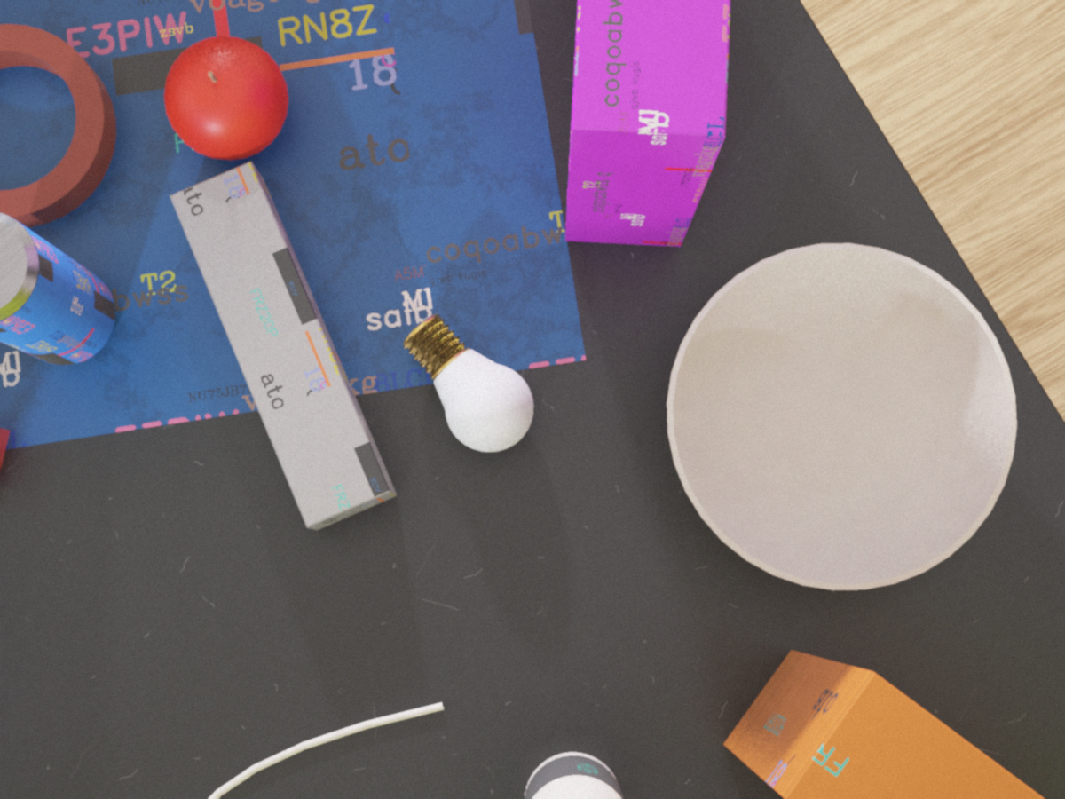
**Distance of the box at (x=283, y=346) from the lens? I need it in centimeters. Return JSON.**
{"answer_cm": 78.1}

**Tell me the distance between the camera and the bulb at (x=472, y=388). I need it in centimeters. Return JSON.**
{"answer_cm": 77.1}

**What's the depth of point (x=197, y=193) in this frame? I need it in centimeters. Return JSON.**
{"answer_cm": 79.1}

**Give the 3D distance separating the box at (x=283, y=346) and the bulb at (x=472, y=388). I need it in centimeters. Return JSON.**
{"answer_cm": 9.9}

